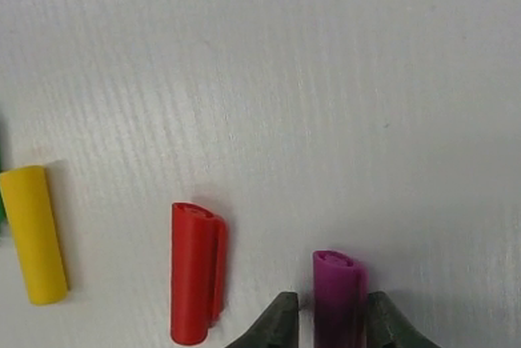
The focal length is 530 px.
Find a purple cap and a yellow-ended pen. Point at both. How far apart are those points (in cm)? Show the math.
Purple cap: at (340, 274), depth ≈ 13.9 cm
Yellow-ended pen: at (23, 186), depth ≈ 14.6 cm
Gap in the image plane ≈ 9.2 cm
Depth gap = 14.6 − 13.9 = 0.7 cm
Total distance = √(gap in the image plane² + depth gap²) = √(9.2² + 0.7²) = 9.2 cm
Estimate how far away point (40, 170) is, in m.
0.15
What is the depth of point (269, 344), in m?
0.10
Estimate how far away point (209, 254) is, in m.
0.15
